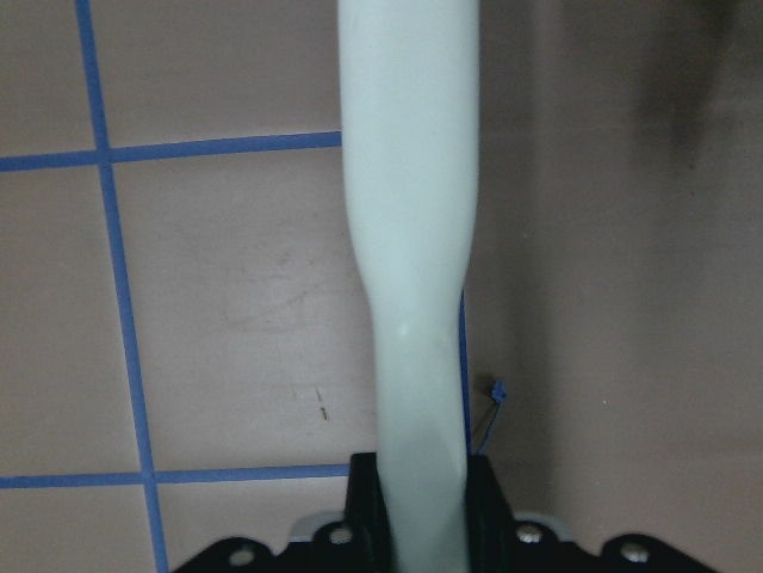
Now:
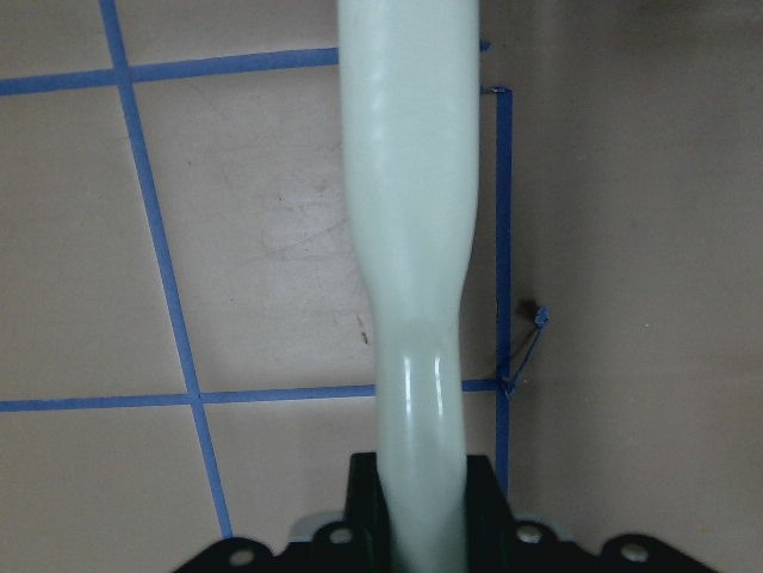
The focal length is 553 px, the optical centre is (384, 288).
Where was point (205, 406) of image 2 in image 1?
[158, 486]
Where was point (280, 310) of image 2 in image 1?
[239, 383]
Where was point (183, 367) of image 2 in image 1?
[137, 442]
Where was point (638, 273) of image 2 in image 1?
[591, 347]
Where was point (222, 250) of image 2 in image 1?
[185, 320]
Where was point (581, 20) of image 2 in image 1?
[519, 113]
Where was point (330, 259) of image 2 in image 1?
[290, 331]
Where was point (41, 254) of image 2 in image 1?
[7, 323]
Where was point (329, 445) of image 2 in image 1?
[285, 532]
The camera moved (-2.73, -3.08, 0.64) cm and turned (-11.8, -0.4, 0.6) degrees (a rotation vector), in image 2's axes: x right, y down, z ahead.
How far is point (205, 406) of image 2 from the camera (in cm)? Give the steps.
In image 1: (158, 486)
Lens distortion: small
Corrected for the turn = (158, 486) rotated by (11.8, 0.4, -0.6) degrees = (175, 367)
Parallax in y = 367 - 406 = -39 px
Pixels from centre = 367 - 288 = 79 px
Depth = (focal length × move down - pixels from centre × move ahead) / parallax = (553 × (-3.08) - 79 × 0.64) / (-39) = (-1703.24 - 50.56) / (-39) = -1753.8 / (-39) = 45.0 cm
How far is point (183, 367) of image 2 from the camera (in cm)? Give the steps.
In image 1: (137, 442)
Lens distortion: small
Corrected for the turn = (137, 442) rotated by (11.8, 0.4, -0.6) degrees = (151, 327)
Parallax in y = 327 - 367 = -40 px
Pixels from centre = 327 - 288 = 39 px
Depth = (focal length × move down - pixels from centre × move ahead) / parallax = (553 × (-3.08) - 39 × 0.64) / (-40) = (-1703.24 - 24.96) / (-40) = -1728.2 / (-40) = 43.2 cm
